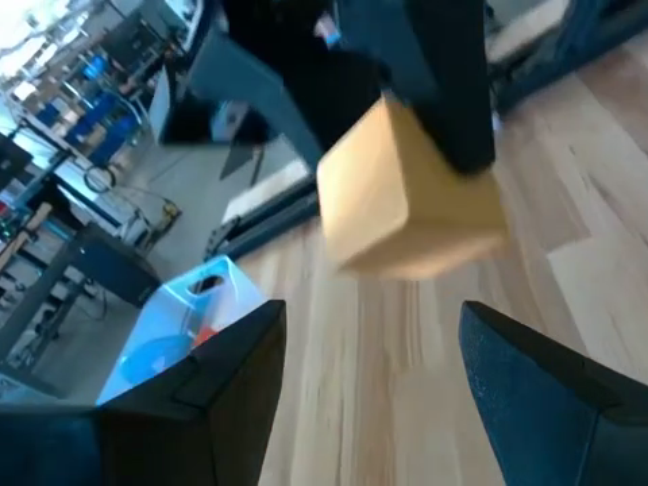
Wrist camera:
<question>From this vantage point, how far off is point (540,84) in metres?</question>
<answer>Roughly 0.43 m.</answer>
<question>the depth at point (354,200) in metres?</question>
<answer>Roughly 0.09 m.</answer>
<question>please estimate depth for point (61,29)
Measure in metres.</question>
<answer>Roughly 4.56 m.</answer>
<question>Using depth, how far is point (72,246) from point (122,230) in metres?</question>
<answer>Roughly 1.07 m.</answer>
<question>Need the camera-distance difference: point (122,230) minus point (571,191). Measure in metres.</question>
<answer>Roughly 4.07 m.</answer>
